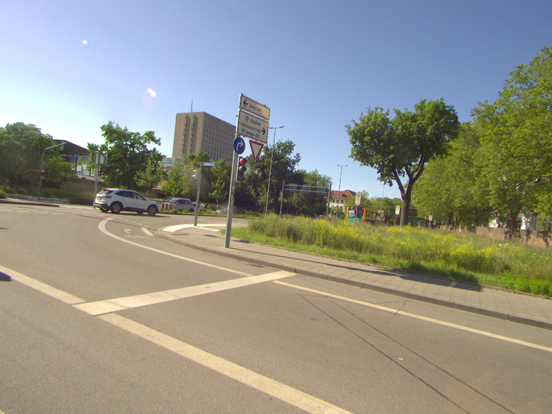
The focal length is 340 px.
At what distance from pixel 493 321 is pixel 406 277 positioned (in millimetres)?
3167

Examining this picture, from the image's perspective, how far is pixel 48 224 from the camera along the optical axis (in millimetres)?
13094

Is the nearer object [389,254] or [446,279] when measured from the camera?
[446,279]

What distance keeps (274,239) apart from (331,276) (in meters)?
5.88

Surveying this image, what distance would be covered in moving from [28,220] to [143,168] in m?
38.6

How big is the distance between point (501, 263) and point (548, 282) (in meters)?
2.02

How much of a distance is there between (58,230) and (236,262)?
6.73 meters

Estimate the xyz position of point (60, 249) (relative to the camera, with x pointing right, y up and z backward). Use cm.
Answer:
(-549, -104, -847)

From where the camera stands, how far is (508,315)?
722cm

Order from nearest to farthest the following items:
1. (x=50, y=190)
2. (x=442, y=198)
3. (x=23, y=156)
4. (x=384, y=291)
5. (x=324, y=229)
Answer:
(x=384, y=291) < (x=324, y=229) < (x=23, y=156) < (x=50, y=190) < (x=442, y=198)

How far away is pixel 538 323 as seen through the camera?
6967 mm

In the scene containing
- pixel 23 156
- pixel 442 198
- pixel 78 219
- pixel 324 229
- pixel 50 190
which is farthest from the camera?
pixel 442 198

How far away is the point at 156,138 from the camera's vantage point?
183 feet

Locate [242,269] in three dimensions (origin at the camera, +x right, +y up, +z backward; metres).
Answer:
(-0.91, -1.62, -9.03)

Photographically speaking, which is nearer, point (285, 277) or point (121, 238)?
point (285, 277)

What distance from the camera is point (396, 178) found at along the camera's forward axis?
26993 millimetres

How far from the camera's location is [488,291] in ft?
30.7

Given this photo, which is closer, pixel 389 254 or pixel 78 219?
pixel 389 254

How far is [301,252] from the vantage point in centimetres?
1280

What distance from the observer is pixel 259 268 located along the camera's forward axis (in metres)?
9.57

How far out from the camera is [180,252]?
10675 millimetres

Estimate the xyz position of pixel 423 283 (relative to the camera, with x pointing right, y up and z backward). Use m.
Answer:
(4.11, -2.05, -9.60)

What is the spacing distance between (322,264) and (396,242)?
4528 mm
